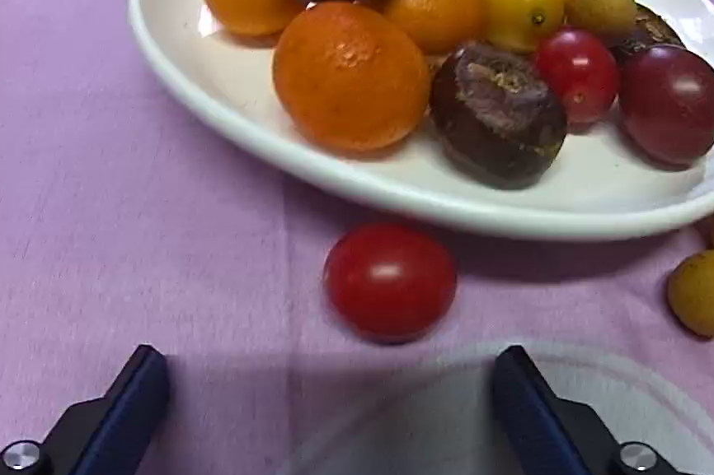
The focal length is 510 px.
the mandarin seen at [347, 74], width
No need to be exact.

approx. 44 mm

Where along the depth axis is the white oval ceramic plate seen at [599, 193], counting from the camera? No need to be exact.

approx. 140 mm

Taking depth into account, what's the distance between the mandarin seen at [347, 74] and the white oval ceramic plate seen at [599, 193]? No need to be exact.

approx. 85 mm

